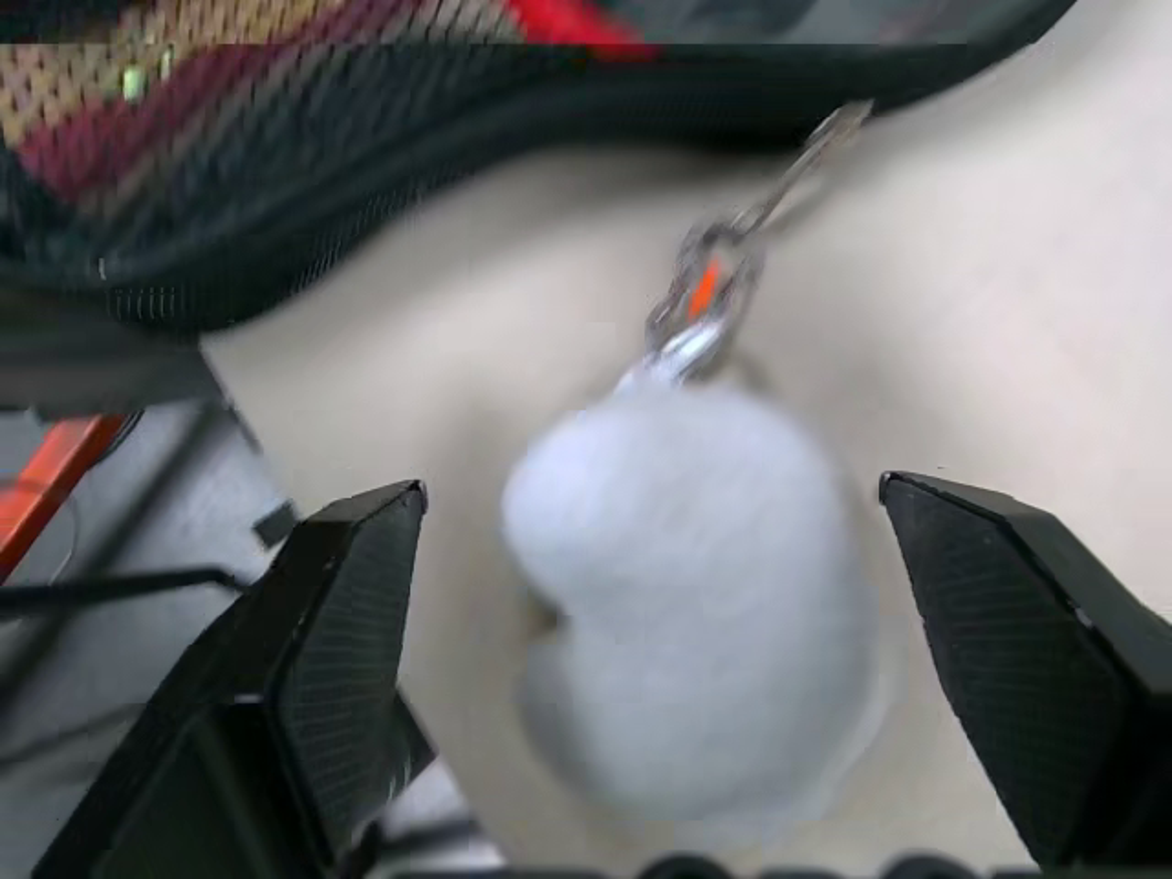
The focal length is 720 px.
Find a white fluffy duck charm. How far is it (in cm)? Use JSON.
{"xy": [698, 687], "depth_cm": 9.4}
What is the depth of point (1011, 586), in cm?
7.5
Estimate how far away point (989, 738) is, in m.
0.080
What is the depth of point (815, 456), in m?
0.103
